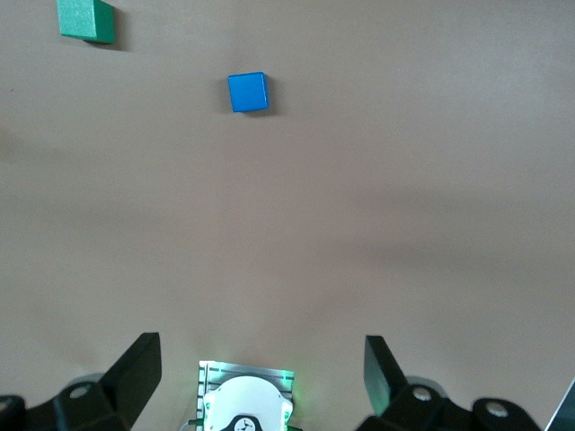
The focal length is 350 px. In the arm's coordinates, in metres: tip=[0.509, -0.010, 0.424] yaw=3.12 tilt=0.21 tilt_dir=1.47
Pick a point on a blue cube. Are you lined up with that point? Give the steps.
Blue cube: at (248, 89)
Going straight down, the gripper lands at: (284, 170)
Offset right in the image: about -0.047 m
Offset up in the image: about 0.125 m
Image right, in the arm's axes = (cos(yaw), sin(yaw)) = (cos(3.12), sin(3.12)) = (-1.000, 0.022)
Image up, in the arm's axes = (-sin(yaw), cos(yaw)) = (-0.022, -1.000)
Move = offset right * image right + offset up * image up = -0.047 * (-1.000, 0.022) + 0.125 * (-0.022, -1.000) = (0.044, -0.126) m
Goal = tip + move = (0.509, -0.010) + (0.044, -0.126) = (0.553, -0.136) m
Length of the move = sqrt(0.044^2 + (-0.126)^2) = 0.133 m
Lined up (within 0.02 m)? 0.133 >= 0.02, so no
